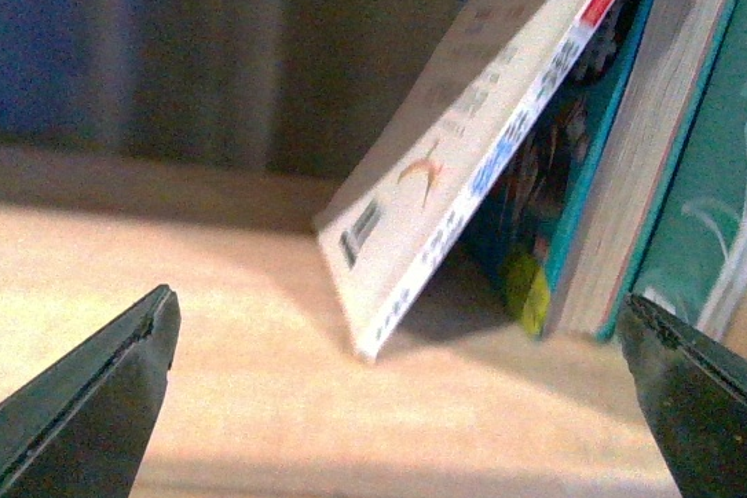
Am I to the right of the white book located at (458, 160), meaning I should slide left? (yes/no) no
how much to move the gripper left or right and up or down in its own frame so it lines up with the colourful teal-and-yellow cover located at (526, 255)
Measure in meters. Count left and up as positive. [-0.08, -0.09]
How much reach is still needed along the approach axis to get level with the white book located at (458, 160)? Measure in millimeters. 121
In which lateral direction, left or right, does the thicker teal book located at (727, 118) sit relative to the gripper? right
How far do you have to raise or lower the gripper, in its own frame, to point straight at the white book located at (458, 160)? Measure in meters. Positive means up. -0.03
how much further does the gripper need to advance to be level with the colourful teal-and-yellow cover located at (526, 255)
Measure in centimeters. 14
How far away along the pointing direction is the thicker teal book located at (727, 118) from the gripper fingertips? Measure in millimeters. 115
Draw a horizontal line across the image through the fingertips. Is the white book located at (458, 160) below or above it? above
